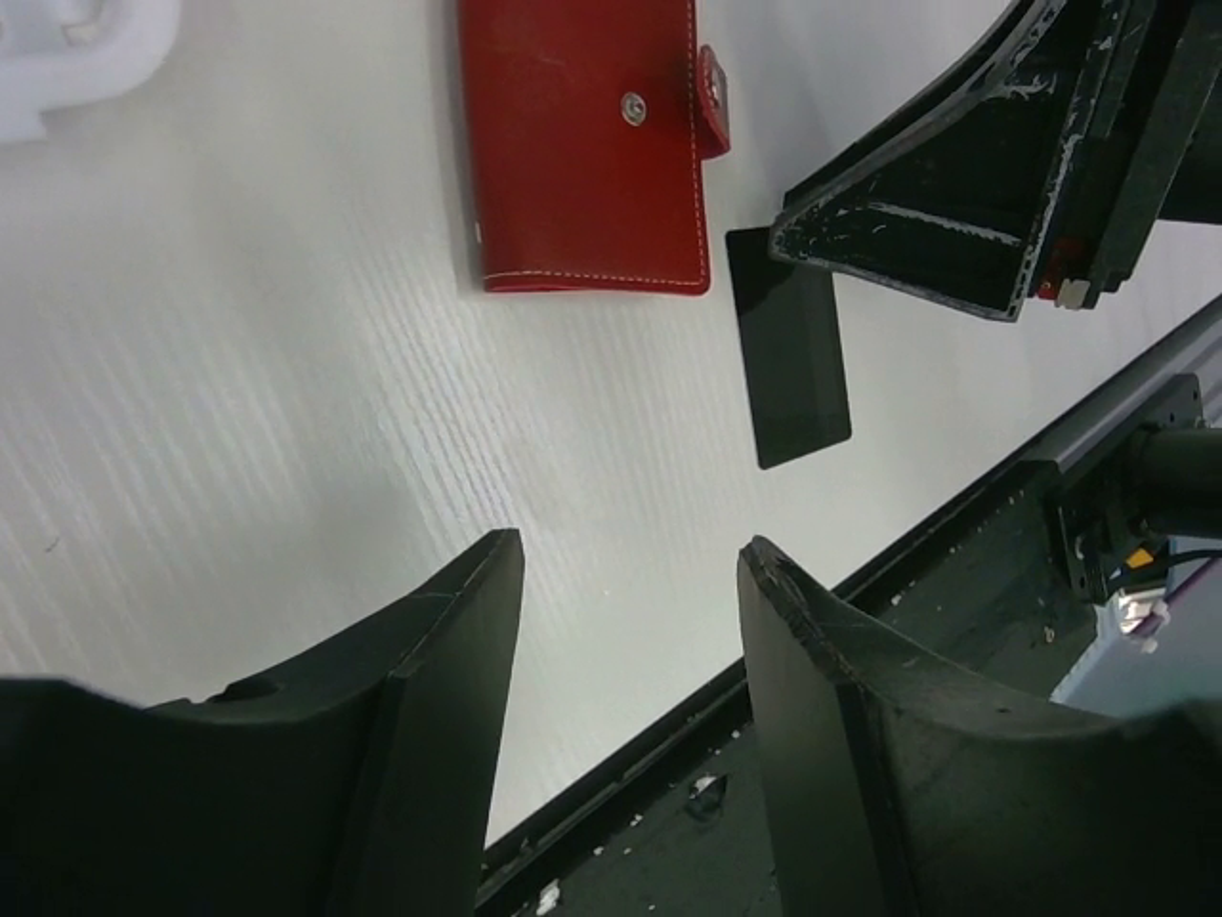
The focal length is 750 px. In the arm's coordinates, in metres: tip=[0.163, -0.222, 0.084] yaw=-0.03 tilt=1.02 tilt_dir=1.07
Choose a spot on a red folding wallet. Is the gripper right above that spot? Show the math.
Red folding wallet: pixel (596, 104)
Where the gripper would land: (476, 528)
Gap right in the picture ≈ 0.027 m
Gap up in the picture ≈ 0.117 m
Picture right, in the arm's axes = (cos(yaw), sin(yaw)) = (cos(-0.03), sin(-0.03)) = (1.000, -0.030)
Picture up, in the arm's axes = (-sin(yaw), cos(yaw)) = (0.030, 1.000)
Move = gap right * picture right + gap up * picture up = 0.027 * (1.000, -0.030) + 0.117 * (0.030, 1.000) = (0.031, 0.116) m
Goal = tip + move = (0.163, -0.222) + (0.031, 0.116) = (0.194, -0.106) m
Length of the move = sqrt(0.031^2 + 0.116^2) = 0.120 m
Lined up (within 0.02 m)? 0.120 >= 0.02, so no
